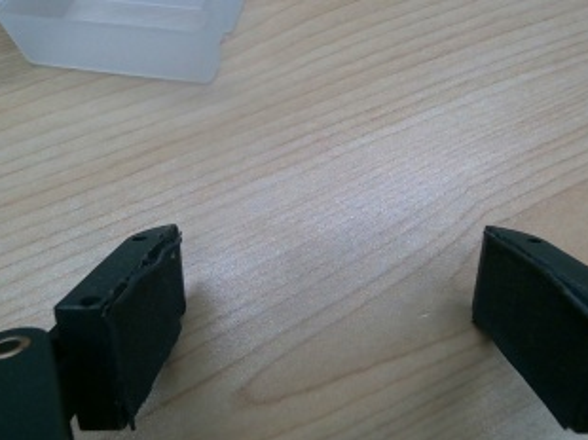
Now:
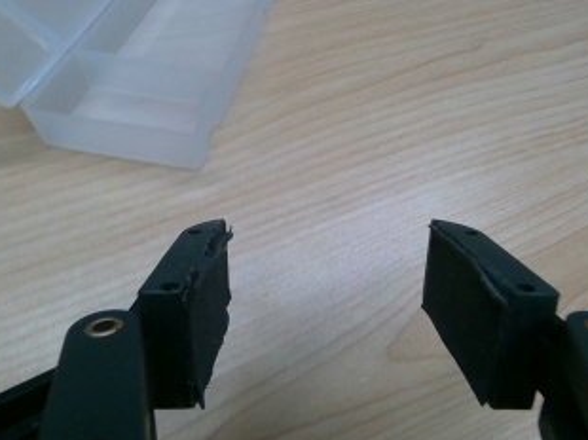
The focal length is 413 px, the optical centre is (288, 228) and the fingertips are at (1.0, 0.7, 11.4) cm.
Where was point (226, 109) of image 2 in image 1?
[237, 16]
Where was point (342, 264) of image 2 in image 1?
[389, 183]
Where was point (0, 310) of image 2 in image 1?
out of view
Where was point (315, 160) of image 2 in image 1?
[348, 67]
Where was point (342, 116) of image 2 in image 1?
[376, 17]
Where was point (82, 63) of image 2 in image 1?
out of view
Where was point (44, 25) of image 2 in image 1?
out of view
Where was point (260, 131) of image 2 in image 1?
[280, 38]
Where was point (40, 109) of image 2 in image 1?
[17, 12]
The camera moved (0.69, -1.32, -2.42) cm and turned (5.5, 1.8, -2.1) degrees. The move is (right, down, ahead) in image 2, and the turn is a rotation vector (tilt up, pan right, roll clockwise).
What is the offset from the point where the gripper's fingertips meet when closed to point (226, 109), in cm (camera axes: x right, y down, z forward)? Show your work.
In image 1: (237, 16)
Lens distortion: small
With the camera's turn undone = (237, 16) rotated by (-5.5, -1.8, 2.1) degrees = (233, 61)
Disparity in y = 61 − 109 = -48 px
Pixels from centre = 61 − 228 = -167 px
Depth = (focal length × move down − pixels from centre × move ahead) / disparity = (413 × (-1.32) − (-167) × (-2.42)) / (-48) = (-545.16 − 404.14) / (-48) = -949.3 / (-48) = 19.8 cm
Right of the camera = (x − centre x) × depth / focal length = (226 − 288) × 19.8 / 413 = -3.0 cm
Down from the camera = (y − centre y) × depth / focal length = (109 − 228) × 19.8 / 413 = -5.7 cm
From the fingertips = (right, down, depth) − fingertips = (-3.0, -5.7, 19.8) − (1.0, 0.7, 11.4) = (-4.0, -6.4, 8.4) cm
Is that point where the fingertips would close? no
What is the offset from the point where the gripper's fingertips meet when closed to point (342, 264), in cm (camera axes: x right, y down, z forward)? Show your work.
In image 1: (389, 183)
Lens distortion: small
With the camera's turn undone = (389, 183) rotated by (-5.5, -1.8, 2.1) degrees = (376, 226)
Disparity in y = 226 − 264 = -38 px
Pixels from centre = 226 − 228 = -2 px
Depth = (focal length × move down − pixels from centre × move ahead) / disparity = (413 × (-1.32) − (-2) × (-2.42)) / (-38) = (-545.16 − 4.84) / (-38) = -550 / (-38) = 14.5 cm
Right of the camera = (x − centre x) × depth / focal length = (342 − 288) × 14.5 / 413 = 1.9 cm
Down from the camera = (y − centre y) × depth / focal length = (264 − 228) × 14.5 / 413 = 1.3 cm
From the fingertips = (right, down, depth) − fingertips = (1.9, 1.3, 14.5) − (1.0, 0.7, 11.4) = (0.9, 0.6, 3.1) cm
Is that point where the fingertips would close? no
